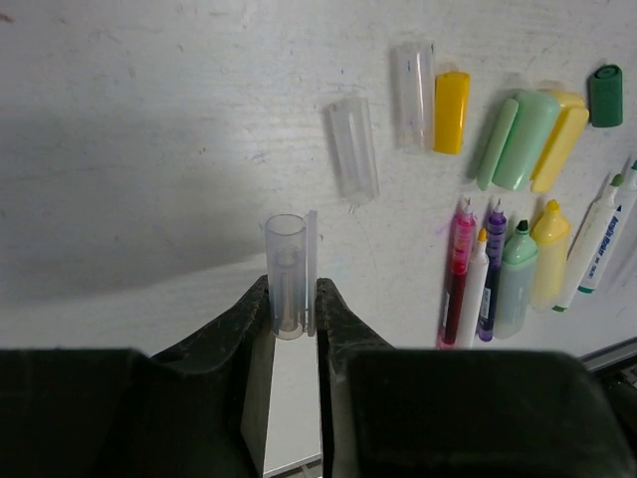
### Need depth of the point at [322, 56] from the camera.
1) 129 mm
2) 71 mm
1

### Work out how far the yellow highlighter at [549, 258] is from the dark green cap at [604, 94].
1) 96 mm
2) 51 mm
1

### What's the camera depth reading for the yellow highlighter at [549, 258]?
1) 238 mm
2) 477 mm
1

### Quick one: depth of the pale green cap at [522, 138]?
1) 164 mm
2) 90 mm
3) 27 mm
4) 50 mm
1

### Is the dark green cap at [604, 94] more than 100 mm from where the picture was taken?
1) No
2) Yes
2

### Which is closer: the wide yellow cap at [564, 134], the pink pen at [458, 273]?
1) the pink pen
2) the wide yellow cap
2

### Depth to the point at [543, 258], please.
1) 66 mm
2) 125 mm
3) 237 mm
3

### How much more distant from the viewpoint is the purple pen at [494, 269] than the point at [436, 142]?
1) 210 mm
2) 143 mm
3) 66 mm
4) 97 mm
3

